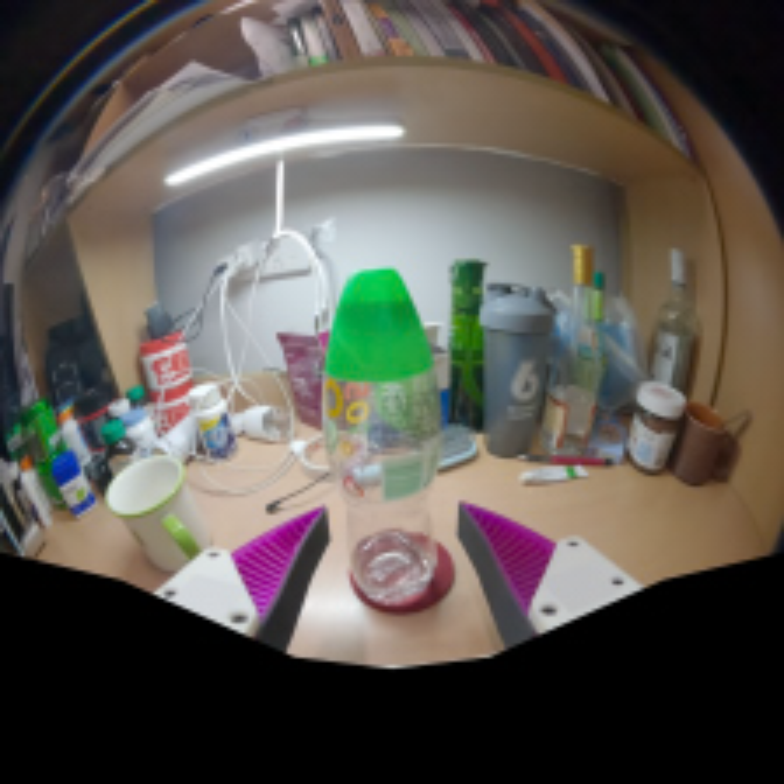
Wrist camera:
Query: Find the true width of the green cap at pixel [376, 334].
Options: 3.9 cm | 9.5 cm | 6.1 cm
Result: 3.9 cm
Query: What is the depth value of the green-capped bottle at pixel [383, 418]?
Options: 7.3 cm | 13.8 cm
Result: 13.8 cm
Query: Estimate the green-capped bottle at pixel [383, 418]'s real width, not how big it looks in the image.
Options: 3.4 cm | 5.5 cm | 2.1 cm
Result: 5.5 cm
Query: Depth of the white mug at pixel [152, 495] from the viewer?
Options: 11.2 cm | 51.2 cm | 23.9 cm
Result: 23.9 cm
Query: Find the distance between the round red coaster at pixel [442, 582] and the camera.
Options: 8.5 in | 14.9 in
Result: 8.5 in
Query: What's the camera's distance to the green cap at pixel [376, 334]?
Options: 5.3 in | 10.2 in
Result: 5.3 in
